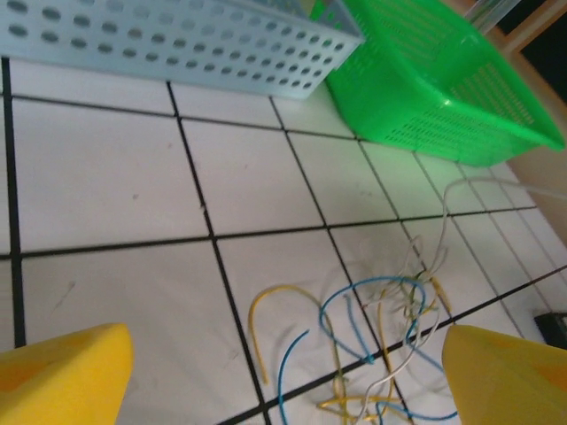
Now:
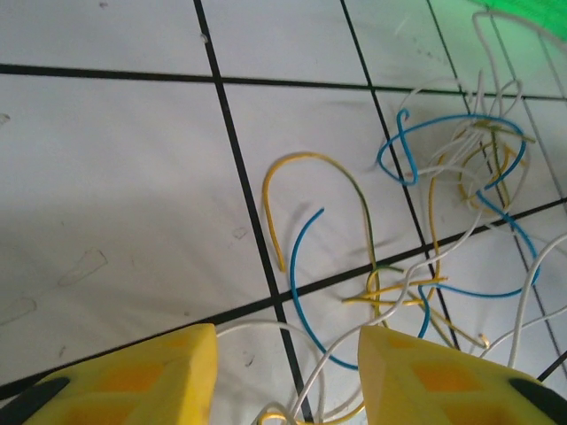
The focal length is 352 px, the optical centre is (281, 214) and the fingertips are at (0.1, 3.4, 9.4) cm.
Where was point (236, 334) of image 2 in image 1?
out of view
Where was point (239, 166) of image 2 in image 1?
[230, 301]
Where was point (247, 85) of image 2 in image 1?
[234, 238]
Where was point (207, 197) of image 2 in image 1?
[206, 329]
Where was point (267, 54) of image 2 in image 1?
[247, 213]
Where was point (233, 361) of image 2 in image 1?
out of view
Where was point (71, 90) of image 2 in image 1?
[110, 260]
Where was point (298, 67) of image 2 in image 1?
[271, 220]
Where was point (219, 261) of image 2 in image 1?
[217, 379]
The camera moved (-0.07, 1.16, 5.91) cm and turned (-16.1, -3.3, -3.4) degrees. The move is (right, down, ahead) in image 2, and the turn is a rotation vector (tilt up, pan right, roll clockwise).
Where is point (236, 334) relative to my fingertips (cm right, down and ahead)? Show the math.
Same point in image 1: out of view, so can't triangulate
Estimated depth ≈ 13.2 cm
Right of the camera = (x - centre x) · depth / focal length = (236 - 281) · 13.2 / 352 = -1.7 cm
Down from the camera = (y - centre y) · depth / focal length = (334 - 214) · 13.2 / 352 = 4.5 cm
From the fingertips = (right, down, depth) - fingertips = (-1.7, 4.5, 13.2) - (0.1, 3.4, 9.4) = (-1.8, 1.1, 3.8) cm
Is that point where the fingertips would close? no
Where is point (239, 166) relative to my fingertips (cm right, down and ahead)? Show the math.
Same point in image 1: (230, 301)
Lens distortion: small
With the camera's turn undone = (230, 301) rotated by (16.1, 3.3, 3.4) degrees = (250, 198)
Shift in y = 198 - 166 = 32 px
Pixels from centre = 198 - 214 = -16 px
Depth = (focal length · move down - pixels from centre · move ahead) / shift = (352 · 1.16 - (-16) · 5.91) / 32 = (408.32 - (-94.56)) / 32 = 502.88 / 32 = 15.7 cm
Right of the camera = (x - centre x) · depth / focal length = (239 - 281) · 15.7 / 352 = -1.9 cm
Down from the camera = (y - centre y) · depth / focal length = (166 - 214) · 15.7 / 352 = -2.1 cm
From the fingertips = (right, down, depth) - fingertips = (-1.9, -2.1, 15.7) - (0.1, 3.4, 9.4) = (-2.0, -5.5, 6.3) cm
Is that point where the fingertips would close? no
